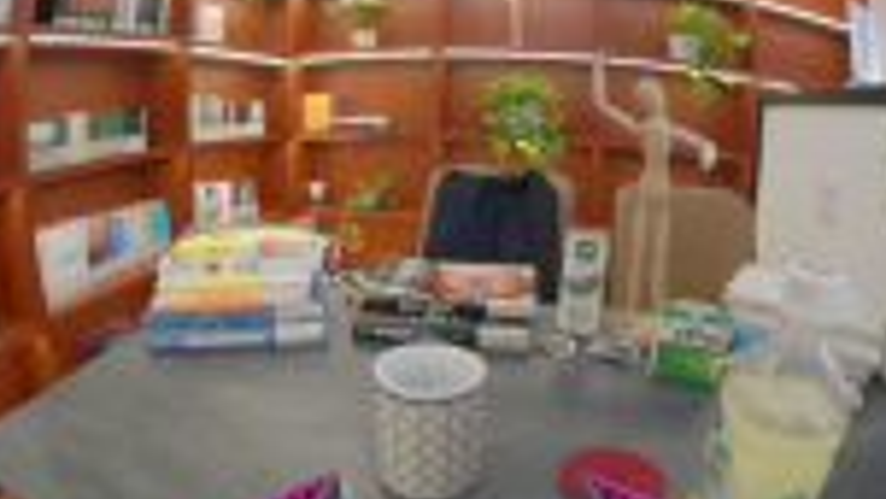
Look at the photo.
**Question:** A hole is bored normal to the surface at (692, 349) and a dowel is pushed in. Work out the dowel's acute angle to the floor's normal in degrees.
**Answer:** 86 deg.

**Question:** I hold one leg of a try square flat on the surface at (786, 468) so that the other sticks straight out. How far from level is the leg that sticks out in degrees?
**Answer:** 2 deg.

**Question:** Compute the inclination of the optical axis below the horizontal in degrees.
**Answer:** 14 deg.

